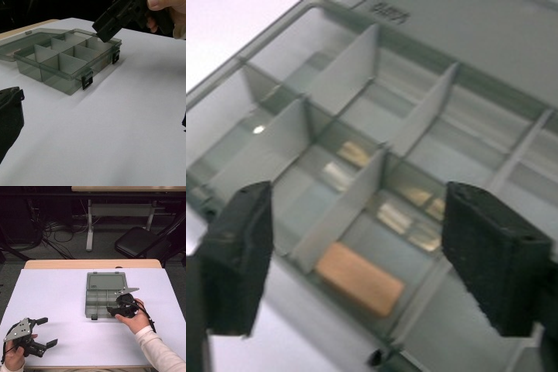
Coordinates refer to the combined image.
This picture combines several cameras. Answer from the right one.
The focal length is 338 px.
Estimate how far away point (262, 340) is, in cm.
15.5
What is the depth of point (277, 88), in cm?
17.4
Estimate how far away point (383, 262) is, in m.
0.166
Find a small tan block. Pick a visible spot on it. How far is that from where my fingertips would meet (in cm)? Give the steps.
Where the fingertips would meet: pixel (356, 205), depth ≈ 11.2 cm
Small tan block: pixel (358, 280), depth ≈ 14.6 cm
Ahead = object depth - fingertip depth = 14.6 - 11.2 = 3.4 cm
Right of the fingertips ≈ 0.4 cm
Down from the fingertips ≈ 3.4 cm
Straight-line distance = sqrt(ahead^2 + right^2 + down^2) = sqrt(3.4^2 + 0.4^2 + 3.4^2) = 4.8 cm
